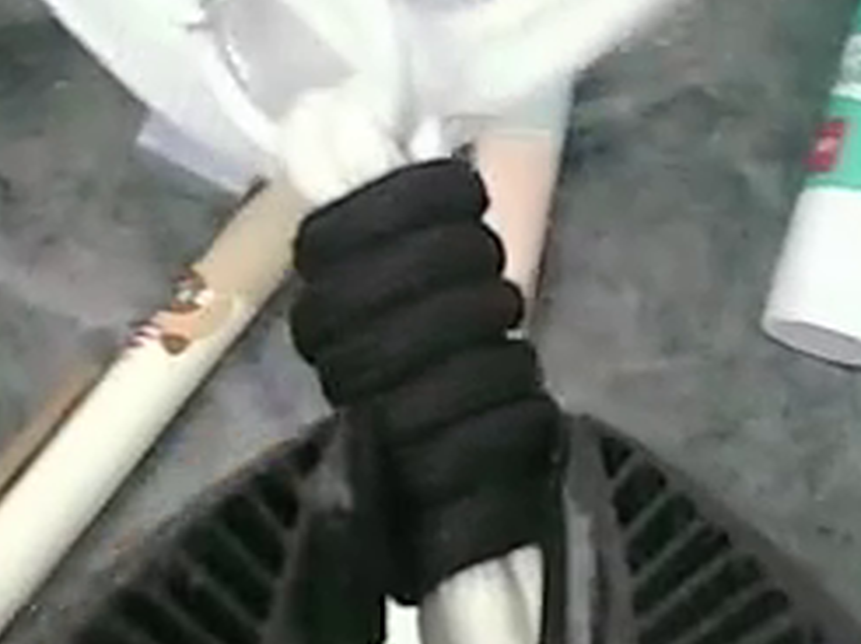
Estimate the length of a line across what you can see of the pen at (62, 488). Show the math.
Real span ~ 1.4 cm
Edge pixels: (12, 447), (96, 516)
Apparent span = sqrt((96 - 12)**2 + (516 - 447)**2) = 109 px
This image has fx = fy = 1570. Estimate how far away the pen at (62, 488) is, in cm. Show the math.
Distance from the camera = focal length * real span / apparent span = 1570 * 1.4 / 109 = 20.2 cm
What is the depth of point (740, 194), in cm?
24.8
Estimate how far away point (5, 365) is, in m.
0.219
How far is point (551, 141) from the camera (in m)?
0.237
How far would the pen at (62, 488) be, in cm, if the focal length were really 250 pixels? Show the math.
Distance from the camera = focal length * real span / apparent span = 250 * 1.4 / 109 = 3.2 cm
